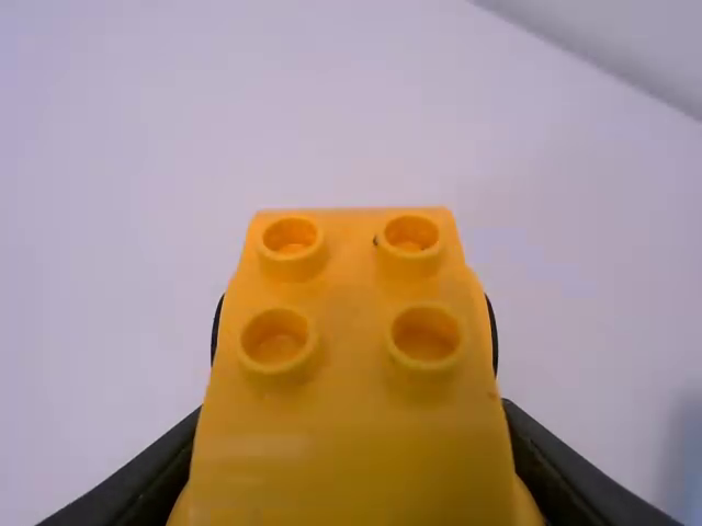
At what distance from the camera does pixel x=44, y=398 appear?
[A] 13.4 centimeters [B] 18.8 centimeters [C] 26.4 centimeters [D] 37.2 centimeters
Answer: [B] 18.8 centimeters
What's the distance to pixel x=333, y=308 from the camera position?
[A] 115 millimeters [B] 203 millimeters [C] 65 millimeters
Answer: [C] 65 millimeters
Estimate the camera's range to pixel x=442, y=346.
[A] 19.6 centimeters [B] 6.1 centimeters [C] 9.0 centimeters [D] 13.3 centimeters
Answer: [B] 6.1 centimeters
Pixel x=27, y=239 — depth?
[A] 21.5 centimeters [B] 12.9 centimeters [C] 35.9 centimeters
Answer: [A] 21.5 centimeters
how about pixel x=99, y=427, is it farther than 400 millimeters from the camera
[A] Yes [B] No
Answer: [B] No
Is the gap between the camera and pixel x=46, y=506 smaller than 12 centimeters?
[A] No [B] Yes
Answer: [A] No
